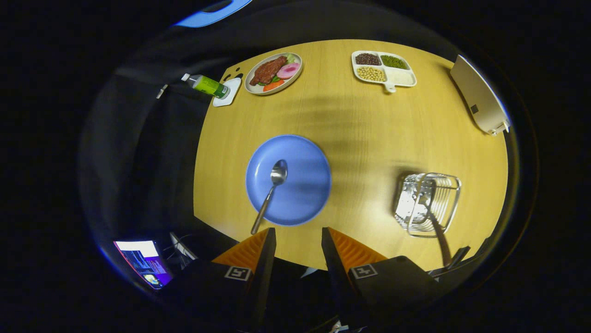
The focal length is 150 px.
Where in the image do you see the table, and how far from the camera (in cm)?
(369,139), 25.9 cm

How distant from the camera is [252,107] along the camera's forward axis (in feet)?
1.292

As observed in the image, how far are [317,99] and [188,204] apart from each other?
1.015 metres

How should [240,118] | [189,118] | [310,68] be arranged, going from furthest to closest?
[189,118] → [240,118] → [310,68]

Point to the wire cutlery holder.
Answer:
(429, 203)

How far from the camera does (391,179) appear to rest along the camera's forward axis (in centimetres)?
23.6

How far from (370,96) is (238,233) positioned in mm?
531

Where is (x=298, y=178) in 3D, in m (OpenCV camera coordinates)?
(-0.001, 0.014, 0.309)

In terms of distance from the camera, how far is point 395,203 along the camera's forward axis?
0.228 metres

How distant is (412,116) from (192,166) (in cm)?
111.2

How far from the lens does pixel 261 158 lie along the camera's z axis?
33.7 cm

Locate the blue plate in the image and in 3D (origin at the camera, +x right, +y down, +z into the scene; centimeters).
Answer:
(304,185), at (1.1, 2.9, 30.3)

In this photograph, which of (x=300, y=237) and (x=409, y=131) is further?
(x=300, y=237)

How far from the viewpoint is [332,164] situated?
29.0cm

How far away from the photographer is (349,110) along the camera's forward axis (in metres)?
0.279

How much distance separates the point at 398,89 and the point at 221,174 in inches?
21.47

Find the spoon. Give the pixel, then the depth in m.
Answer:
[271, 192], 0.325 m

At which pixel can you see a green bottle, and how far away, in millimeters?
[208,85], 362 millimeters

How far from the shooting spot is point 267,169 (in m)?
0.337

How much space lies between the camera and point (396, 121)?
0.770 ft

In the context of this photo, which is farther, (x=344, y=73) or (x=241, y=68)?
(x=241, y=68)

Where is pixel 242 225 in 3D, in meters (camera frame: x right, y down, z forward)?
(-0.161, 0.169, 0.382)
